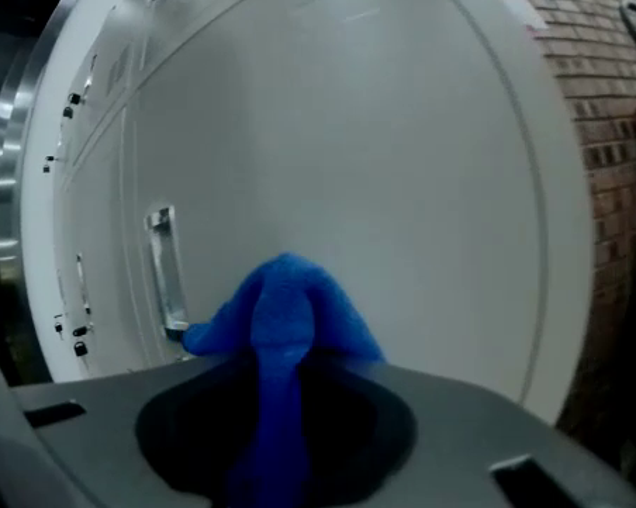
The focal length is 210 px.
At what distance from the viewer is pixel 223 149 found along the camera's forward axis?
11.0cm

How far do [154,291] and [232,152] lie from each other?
136mm

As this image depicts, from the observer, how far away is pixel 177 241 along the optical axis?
0.130m

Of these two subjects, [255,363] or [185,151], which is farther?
[185,151]

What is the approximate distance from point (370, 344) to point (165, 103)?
22.9 centimetres

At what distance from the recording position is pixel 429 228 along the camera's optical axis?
8.5 centimetres

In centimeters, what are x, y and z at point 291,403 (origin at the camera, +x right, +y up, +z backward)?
(-1.0, -7.1, -9.0)

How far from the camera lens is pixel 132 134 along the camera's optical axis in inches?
5.56

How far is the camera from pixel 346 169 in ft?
0.302

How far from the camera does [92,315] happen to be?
225 mm

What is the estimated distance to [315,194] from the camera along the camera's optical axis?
0.098 m

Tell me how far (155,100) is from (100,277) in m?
0.236

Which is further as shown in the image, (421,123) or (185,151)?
(185,151)

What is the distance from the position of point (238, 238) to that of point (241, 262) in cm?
1.4

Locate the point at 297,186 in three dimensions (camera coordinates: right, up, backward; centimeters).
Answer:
(-0.9, 3.3, -10.0)

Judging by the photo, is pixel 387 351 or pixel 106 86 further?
pixel 106 86

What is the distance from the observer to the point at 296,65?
0.297 feet

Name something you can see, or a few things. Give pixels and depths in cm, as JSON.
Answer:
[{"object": "cloth", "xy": [282, 314], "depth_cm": 8.9}, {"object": "white door", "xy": [391, 168], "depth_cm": 8.6}, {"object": "handle", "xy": [162, 266], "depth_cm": 13.9}]
